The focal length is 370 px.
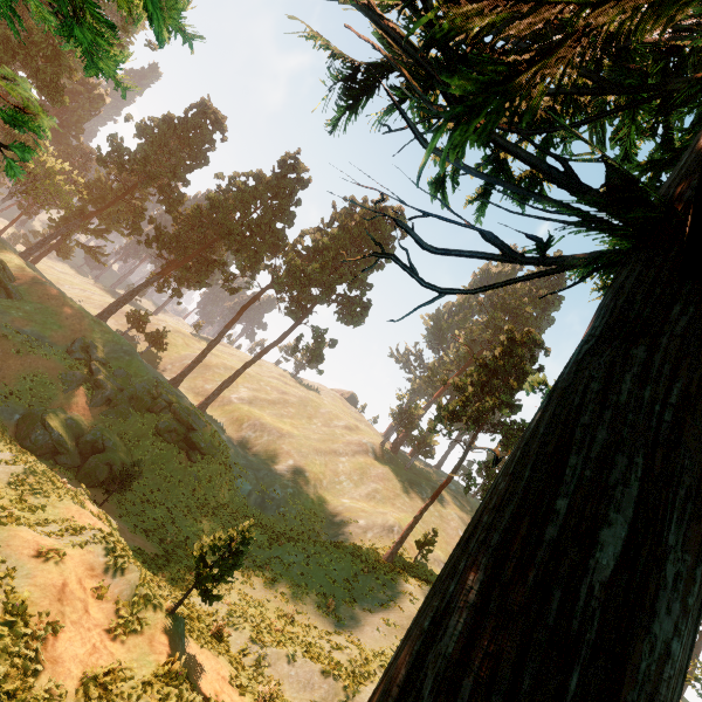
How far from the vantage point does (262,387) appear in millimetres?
59605

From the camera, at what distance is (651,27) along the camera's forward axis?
8.20ft

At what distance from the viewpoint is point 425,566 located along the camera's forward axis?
1355 inches

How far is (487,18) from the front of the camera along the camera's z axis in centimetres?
246

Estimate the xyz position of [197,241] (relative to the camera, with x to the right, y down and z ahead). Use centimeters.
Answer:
(-1943, -1378, 4722)

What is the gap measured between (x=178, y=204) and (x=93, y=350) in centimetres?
2410

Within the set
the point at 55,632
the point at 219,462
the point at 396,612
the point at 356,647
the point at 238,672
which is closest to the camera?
the point at 55,632

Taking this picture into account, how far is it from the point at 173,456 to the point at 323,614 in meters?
17.2

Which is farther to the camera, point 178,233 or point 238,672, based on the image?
point 178,233

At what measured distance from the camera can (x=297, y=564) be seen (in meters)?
25.9

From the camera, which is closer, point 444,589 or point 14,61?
point 444,589

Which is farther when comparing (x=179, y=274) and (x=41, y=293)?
(x=179, y=274)

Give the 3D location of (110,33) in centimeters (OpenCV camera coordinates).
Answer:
(-129, -170, 200)

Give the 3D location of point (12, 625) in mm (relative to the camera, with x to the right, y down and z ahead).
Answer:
(-7925, 6433, 8624)

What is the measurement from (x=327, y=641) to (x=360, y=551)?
10.9m

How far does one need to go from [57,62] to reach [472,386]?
5299 centimetres

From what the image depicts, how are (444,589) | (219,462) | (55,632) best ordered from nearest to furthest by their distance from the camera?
(444,589)
(55,632)
(219,462)

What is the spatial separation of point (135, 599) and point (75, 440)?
1972 cm

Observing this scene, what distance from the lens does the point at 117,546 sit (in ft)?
42.1

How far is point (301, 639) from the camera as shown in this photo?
60.5 ft

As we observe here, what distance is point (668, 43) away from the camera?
10370mm

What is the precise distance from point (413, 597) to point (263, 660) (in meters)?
13.3

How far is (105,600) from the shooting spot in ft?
36.7
